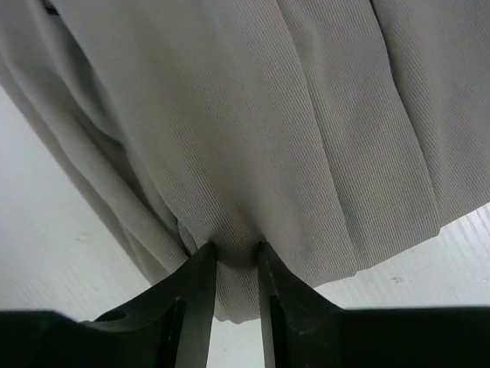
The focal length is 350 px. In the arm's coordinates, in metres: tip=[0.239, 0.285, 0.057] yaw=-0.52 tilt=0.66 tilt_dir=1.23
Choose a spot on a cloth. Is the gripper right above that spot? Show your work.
Cloth: at (329, 126)
Where the gripper would land: (239, 245)
Offset right in the image ≈ 0.039 m
Offset up in the image ≈ 0.051 m
Image right, in the arm's axes = (cos(yaw), sin(yaw)) = (cos(-0.52), sin(-0.52)) = (0.868, -0.497)
Image up, in the arm's axes = (-sin(yaw), cos(yaw)) = (0.497, 0.868)
Move = offset right × image right + offset up × image up = 0.039 × (0.868, -0.497) + 0.051 × (0.497, 0.868) = (0.059, 0.025) m
Target = tip + move = (0.239, 0.285) + (0.059, 0.025) = (0.298, 0.310) m
Length of the move = √(0.059² + 0.025²) = 0.064 m
Lined up (within 0.02 m)? 0.064 ≥ 0.02, so no
